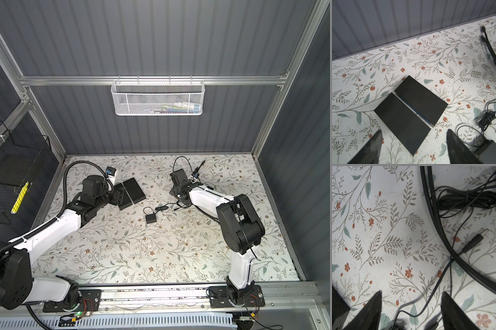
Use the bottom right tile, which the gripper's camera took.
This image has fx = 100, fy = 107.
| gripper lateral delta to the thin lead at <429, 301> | 27mm to the right |
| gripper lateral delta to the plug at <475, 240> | 80mm to the right |
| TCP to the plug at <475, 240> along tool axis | 44mm |
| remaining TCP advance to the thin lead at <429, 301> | 27mm |
